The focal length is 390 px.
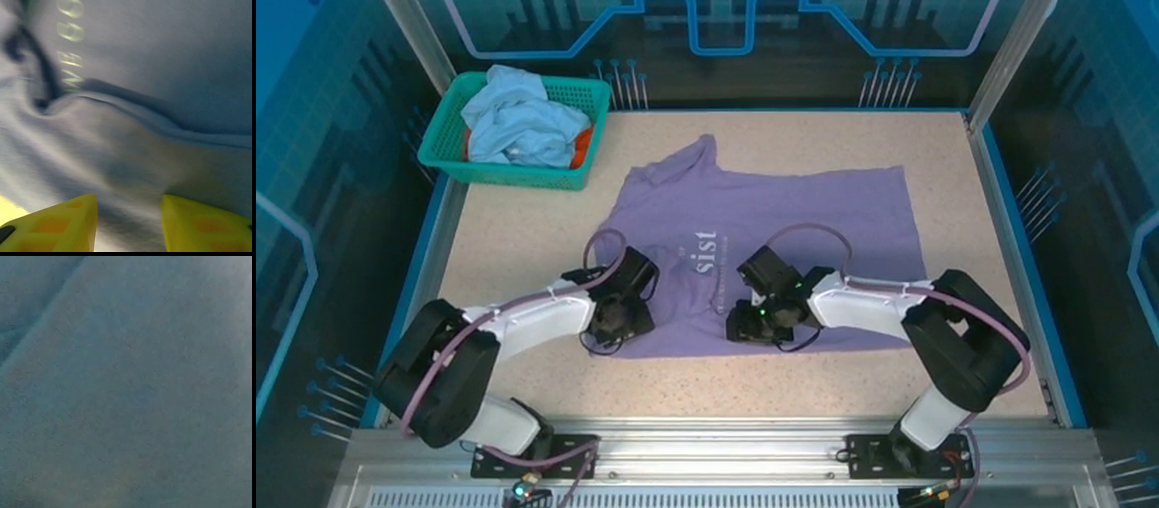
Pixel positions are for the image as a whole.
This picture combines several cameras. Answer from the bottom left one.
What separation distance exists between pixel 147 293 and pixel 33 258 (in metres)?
0.02

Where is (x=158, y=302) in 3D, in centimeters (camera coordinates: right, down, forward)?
(0.7, -1.6, 8.1)

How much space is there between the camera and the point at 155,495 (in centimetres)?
8.8

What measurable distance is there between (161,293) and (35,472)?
47mm

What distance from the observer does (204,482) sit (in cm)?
8.8

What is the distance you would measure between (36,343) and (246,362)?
45 millimetres

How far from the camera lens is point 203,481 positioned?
0.09m

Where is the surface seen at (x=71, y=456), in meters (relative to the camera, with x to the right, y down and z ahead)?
(-0.012, 0.016, 0.084)

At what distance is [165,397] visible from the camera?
84 mm

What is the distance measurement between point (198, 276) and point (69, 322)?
28 mm

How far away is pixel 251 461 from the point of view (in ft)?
0.29

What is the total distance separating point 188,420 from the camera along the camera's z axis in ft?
0.28

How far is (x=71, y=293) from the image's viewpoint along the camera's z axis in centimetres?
7.9

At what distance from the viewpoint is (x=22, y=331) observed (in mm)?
79
